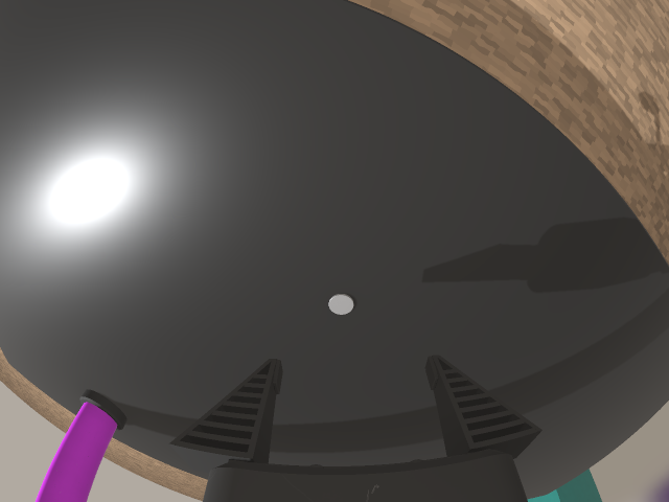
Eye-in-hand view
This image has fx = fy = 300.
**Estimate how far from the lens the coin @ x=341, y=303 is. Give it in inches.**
8.7

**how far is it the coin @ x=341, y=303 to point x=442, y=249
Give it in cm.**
8.4

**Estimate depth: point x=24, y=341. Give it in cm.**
30.4

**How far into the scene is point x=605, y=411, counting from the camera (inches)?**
13.5

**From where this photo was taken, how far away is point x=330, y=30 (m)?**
0.138

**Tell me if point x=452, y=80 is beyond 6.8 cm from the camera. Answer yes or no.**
yes

